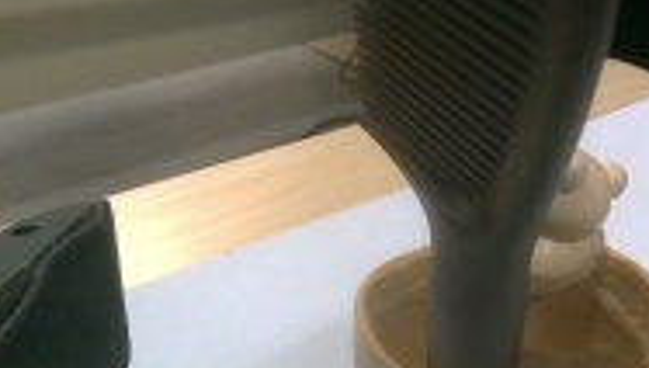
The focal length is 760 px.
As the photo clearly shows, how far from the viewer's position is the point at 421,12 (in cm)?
10.7

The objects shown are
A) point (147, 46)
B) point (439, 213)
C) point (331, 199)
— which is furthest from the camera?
point (147, 46)

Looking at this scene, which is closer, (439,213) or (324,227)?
(439,213)

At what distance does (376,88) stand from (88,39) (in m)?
1.38

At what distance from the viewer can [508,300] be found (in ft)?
0.42

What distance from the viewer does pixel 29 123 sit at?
164.9cm

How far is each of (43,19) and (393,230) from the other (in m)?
1.18

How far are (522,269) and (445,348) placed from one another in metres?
0.03

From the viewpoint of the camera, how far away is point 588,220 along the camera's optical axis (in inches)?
7.09

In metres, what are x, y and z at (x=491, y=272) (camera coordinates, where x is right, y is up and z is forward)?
(0.028, -0.015, 0.123)

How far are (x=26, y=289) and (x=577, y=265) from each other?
0.14 metres

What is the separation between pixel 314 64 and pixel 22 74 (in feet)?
2.87

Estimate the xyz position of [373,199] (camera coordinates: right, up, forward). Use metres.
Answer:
(0.026, -0.008, 0.389)

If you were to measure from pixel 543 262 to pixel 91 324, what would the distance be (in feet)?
0.41

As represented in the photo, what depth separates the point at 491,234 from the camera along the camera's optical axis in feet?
0.38

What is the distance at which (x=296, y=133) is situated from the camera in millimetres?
1858

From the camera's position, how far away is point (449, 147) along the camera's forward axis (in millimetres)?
115

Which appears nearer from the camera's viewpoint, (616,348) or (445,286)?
(445,286)

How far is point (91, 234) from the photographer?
0.09m

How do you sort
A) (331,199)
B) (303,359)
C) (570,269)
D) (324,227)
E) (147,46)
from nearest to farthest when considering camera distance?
(570,269) → (303,359) → (324,227) → (331,199) → (147,46)

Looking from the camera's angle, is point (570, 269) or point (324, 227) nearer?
point (570, 269)

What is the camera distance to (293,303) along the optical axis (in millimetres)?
289

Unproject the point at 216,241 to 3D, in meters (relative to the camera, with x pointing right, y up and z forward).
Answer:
(-0.049, -0.027, 0.359)
